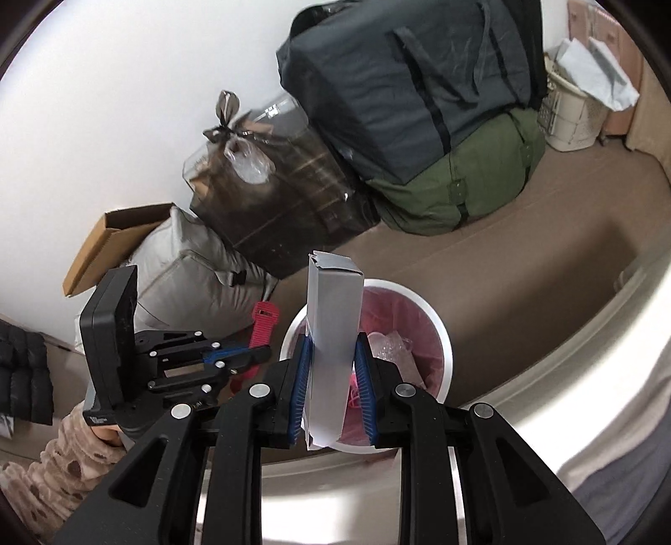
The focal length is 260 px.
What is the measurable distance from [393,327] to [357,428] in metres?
0.212

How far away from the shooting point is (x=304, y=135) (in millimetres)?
493

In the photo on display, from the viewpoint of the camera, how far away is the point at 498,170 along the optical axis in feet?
1.468

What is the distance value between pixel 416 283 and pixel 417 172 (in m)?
0.285

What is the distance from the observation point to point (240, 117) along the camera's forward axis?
1.582 ft

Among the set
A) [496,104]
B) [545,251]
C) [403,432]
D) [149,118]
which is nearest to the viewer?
[403,432]

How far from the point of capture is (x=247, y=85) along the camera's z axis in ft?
1.467

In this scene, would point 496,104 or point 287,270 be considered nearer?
point 496,104

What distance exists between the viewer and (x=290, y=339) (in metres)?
0.398

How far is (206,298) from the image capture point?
20.07 inches

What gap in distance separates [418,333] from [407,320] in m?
0.033

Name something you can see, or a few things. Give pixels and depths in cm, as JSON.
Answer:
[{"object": "tall white carton", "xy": [334, 336], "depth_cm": 10.7}]

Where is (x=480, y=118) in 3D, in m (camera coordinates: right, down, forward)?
(0.301, -0.327, 0.378)

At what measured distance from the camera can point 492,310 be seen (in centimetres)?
54.3

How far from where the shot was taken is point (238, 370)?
0.639ft

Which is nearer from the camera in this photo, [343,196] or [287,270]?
[343,196]

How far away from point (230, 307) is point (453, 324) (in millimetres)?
542

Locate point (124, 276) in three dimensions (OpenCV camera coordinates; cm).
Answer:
(-15.9, -0.3, 15.2)
